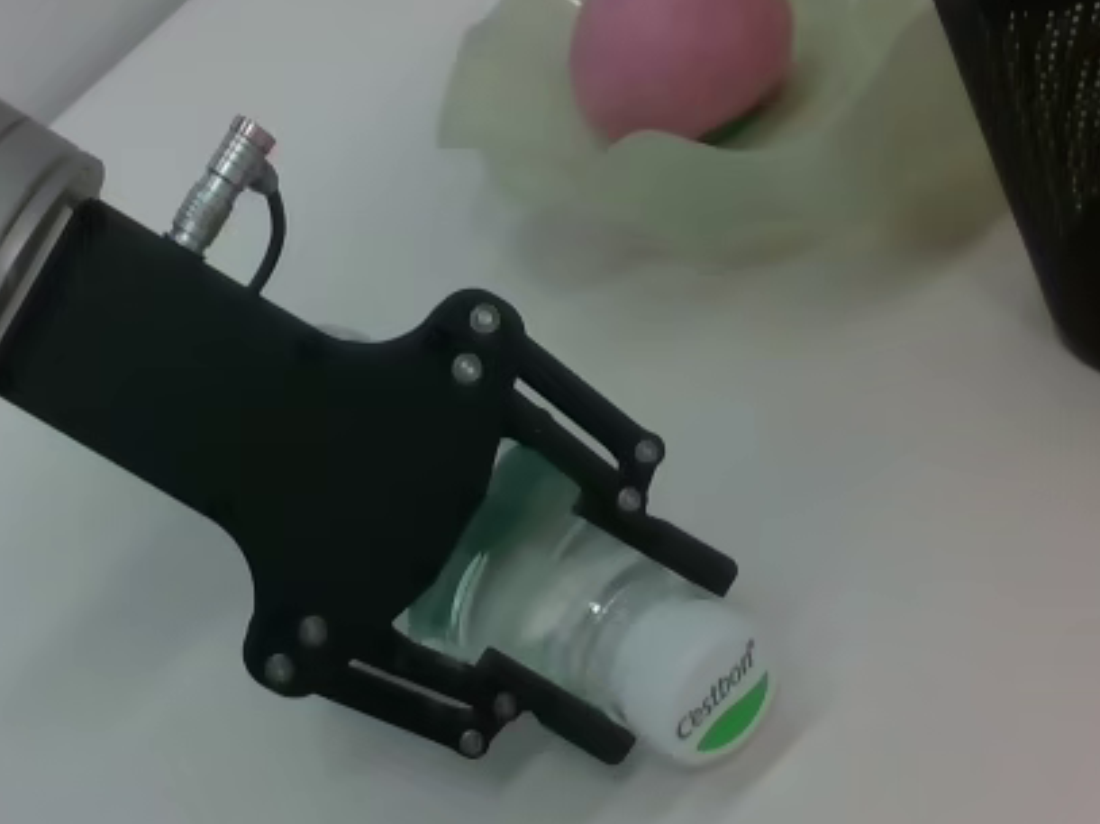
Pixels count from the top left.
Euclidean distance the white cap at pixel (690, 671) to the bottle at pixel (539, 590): 3.5 centimeters
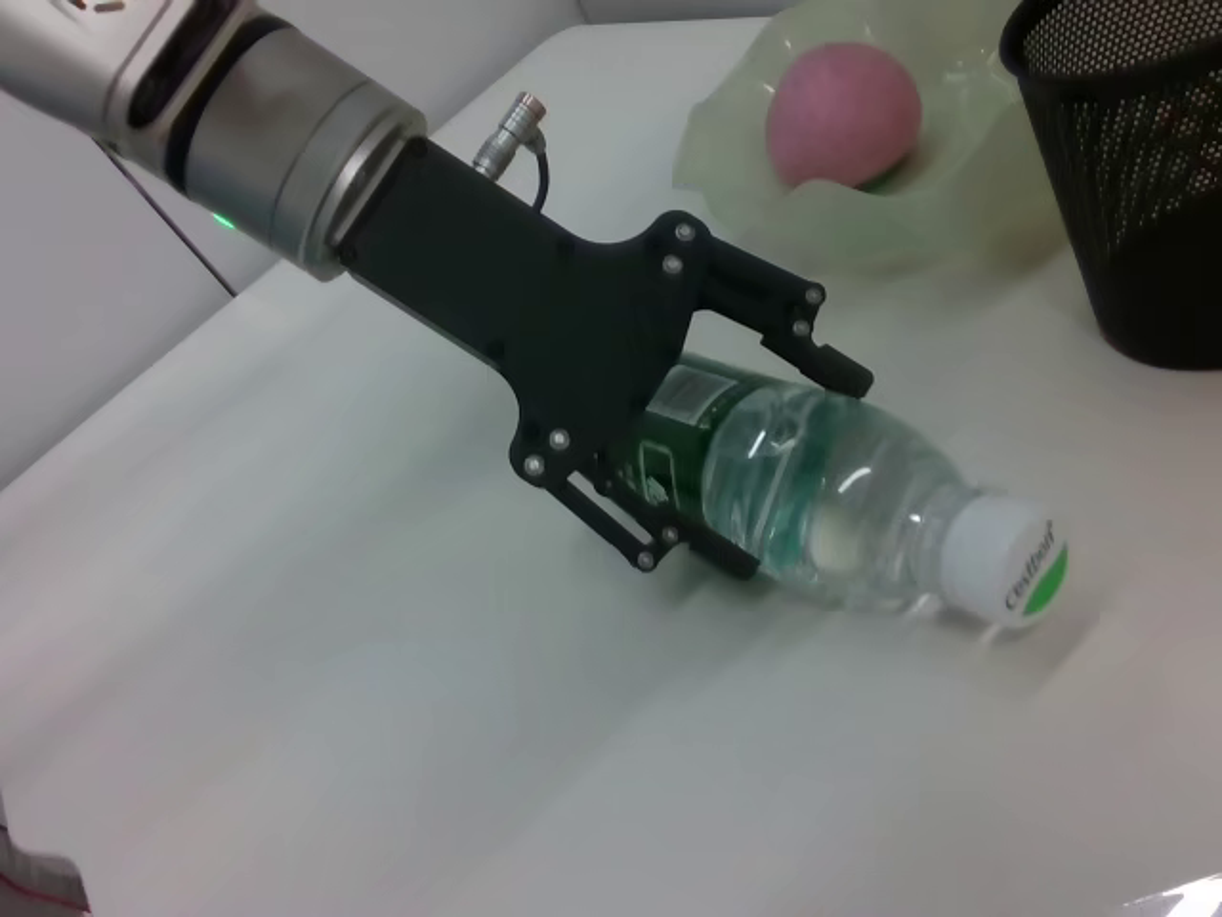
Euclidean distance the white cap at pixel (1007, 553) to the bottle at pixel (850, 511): 4.2 centimeters
